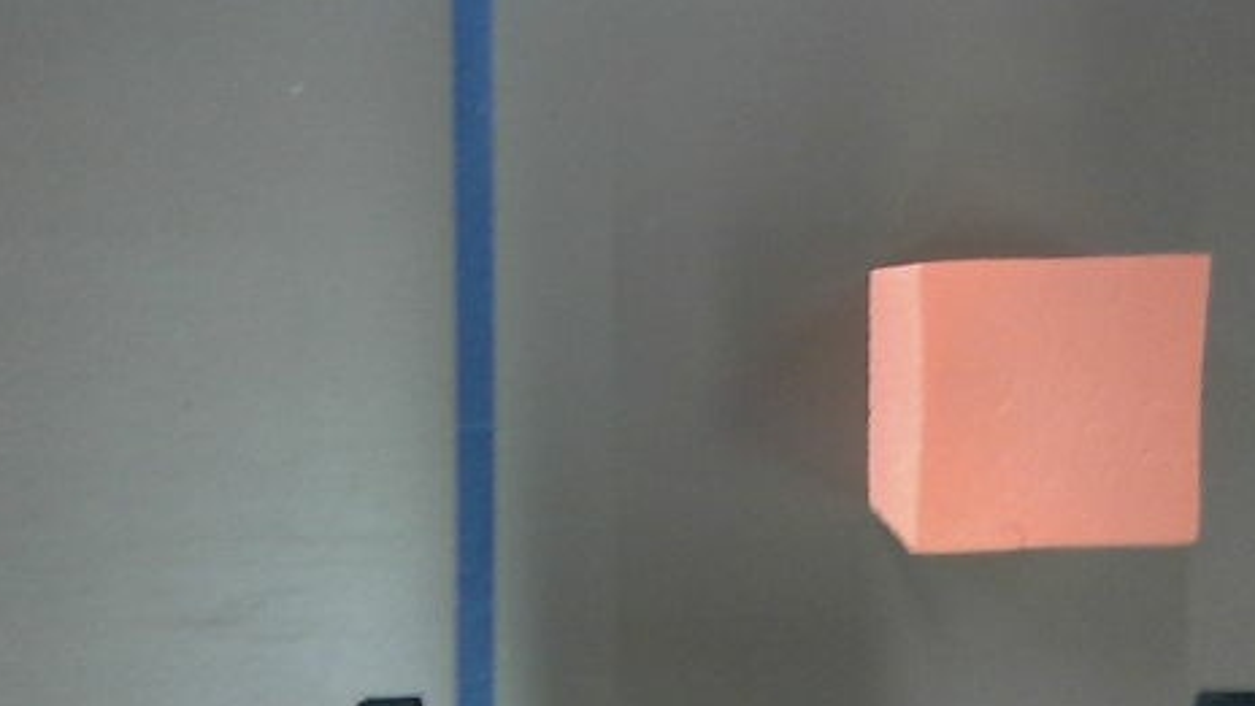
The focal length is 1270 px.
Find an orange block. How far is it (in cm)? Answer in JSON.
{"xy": [1031, 385], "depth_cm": 26.2}
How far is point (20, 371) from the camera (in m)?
0.32
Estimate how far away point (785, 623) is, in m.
0.33
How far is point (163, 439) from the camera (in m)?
0.32
